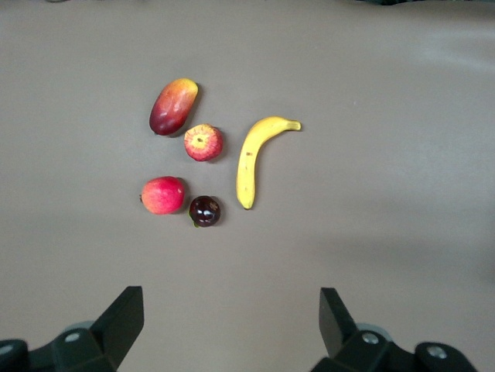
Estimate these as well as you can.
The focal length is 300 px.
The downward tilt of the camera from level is 82 deg.
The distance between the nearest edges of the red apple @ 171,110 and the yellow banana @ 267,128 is 12.0 cm.
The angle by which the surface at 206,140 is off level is 5 deg.
